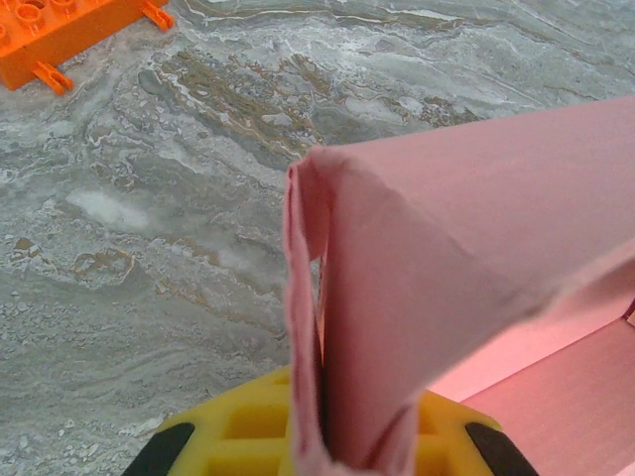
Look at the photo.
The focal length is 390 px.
the spot at column 557, row 93 camera range (inches) = 12
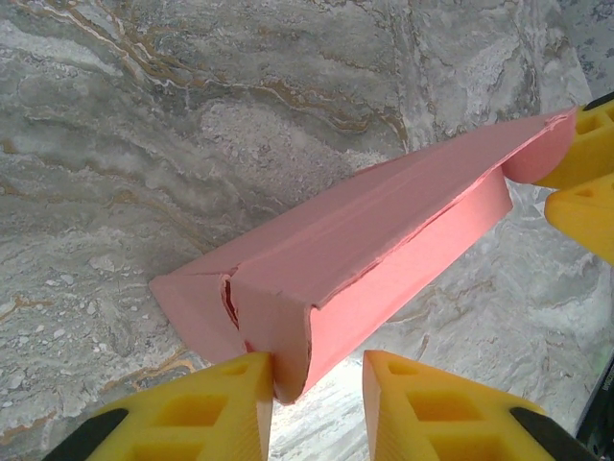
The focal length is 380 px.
the spot at column 284, row 154 camera range (inches) = 9
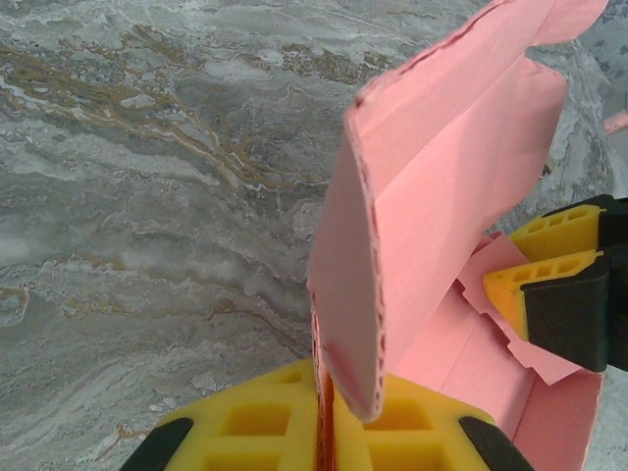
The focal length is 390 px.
the spot at column 575, row 273 camera range (inches) = 7
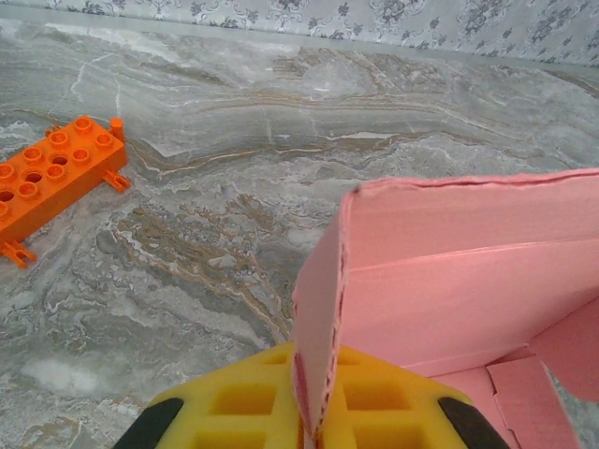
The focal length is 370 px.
the spot at column 414, row 295 camera range (inches) = 4
